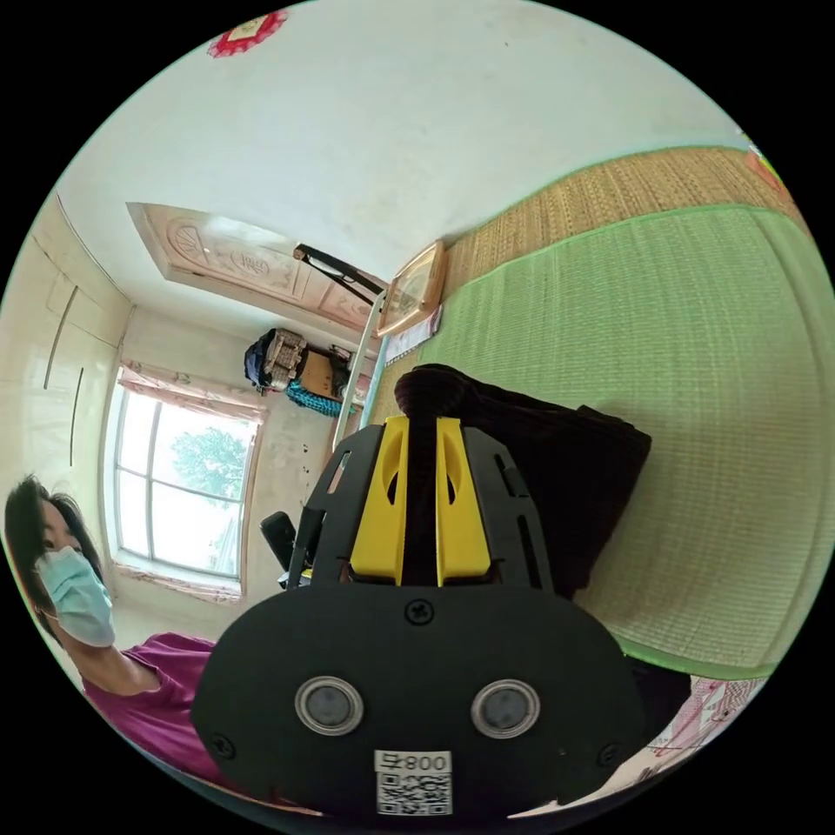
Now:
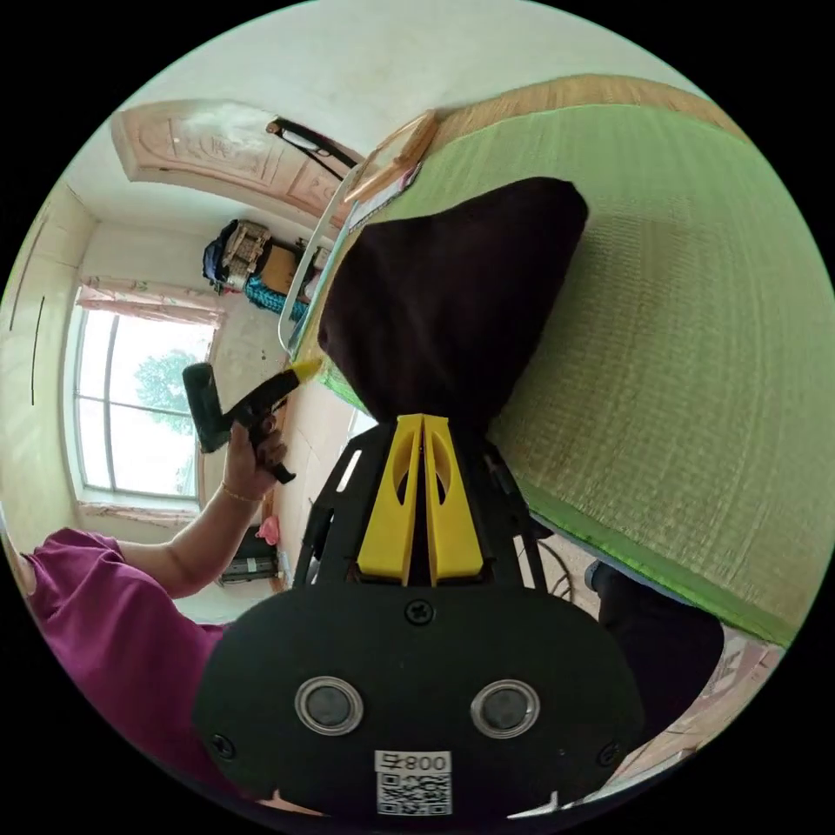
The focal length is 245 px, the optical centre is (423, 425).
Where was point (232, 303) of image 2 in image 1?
[273, 401]
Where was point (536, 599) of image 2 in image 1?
on the gripper
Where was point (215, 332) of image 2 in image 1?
[258, 427]
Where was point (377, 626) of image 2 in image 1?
on the gripper
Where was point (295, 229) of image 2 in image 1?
[328, 338]
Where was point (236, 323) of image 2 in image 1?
[277, 419]
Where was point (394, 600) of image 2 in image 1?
on the gripper
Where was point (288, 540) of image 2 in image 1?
hidden
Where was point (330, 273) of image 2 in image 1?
[377, 399]
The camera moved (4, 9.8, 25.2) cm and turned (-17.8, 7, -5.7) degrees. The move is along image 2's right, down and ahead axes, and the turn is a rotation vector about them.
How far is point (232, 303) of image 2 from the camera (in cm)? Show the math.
Match in image 1: (273, 401)
Lens distortion: too large to triangulate
Depth: about 255.0 cm
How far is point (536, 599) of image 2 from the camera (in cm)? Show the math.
Match in image 1: it moves with the camera, so can't triangulate
Depth: about 4.6 cm
